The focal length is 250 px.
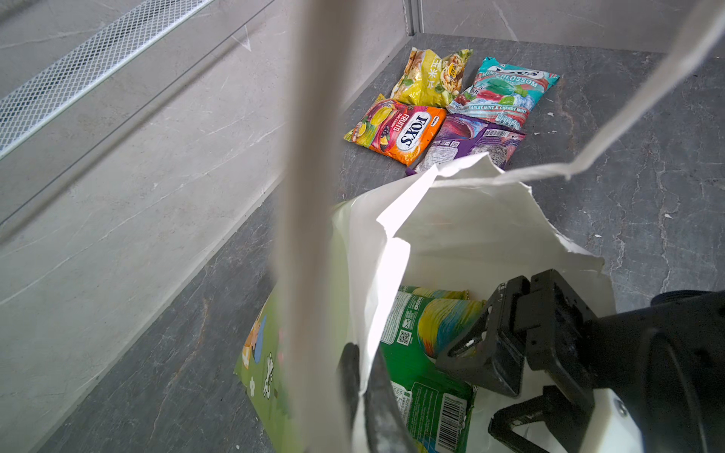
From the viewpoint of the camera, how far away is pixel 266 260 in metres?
0.444

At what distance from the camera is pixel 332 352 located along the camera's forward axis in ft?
0.325

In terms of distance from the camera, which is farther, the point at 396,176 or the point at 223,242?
the point at 223,242

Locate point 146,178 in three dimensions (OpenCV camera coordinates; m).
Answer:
(-0.327, -0.054, 0.384)

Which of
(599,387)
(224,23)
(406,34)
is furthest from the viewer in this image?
(406,34)

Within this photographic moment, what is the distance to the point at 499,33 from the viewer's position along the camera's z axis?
566 millimetres

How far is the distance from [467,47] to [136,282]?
0.798 meters

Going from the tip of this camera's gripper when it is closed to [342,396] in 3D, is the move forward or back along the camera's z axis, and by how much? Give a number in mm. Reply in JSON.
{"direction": "back", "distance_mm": 24}

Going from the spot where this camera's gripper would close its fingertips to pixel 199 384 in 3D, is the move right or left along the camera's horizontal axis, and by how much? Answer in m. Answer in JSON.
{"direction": "left", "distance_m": 0.235}

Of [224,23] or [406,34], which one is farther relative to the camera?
[406,34]

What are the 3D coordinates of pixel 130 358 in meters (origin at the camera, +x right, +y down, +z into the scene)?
(-0.387, 0.221, 0.422)

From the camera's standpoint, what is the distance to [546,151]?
0.400 m

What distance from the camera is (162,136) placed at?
0.381 meters

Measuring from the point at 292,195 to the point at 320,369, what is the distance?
1.339ft

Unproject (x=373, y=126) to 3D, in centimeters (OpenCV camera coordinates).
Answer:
(2.2, -16.3, 49.2)

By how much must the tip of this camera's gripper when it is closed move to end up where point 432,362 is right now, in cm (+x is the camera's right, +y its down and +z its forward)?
(5.7, 6.0, 10.9)

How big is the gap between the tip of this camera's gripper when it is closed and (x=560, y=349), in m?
0.096

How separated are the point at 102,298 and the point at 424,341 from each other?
1.617 ft

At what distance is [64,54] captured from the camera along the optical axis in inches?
11.19

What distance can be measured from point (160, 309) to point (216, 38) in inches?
17.28

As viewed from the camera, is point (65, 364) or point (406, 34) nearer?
point (65, 364)

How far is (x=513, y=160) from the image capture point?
41.0 cm

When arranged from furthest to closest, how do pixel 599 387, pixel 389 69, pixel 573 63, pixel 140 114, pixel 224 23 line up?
pixel 389 69, pixel 573 63, pixel 224 23, pixel 140 114, pixel 599 387

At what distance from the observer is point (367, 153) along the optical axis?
0.508 m

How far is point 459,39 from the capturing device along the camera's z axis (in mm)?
614

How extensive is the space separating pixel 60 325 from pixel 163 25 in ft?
1.389

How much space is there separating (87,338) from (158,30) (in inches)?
17.50
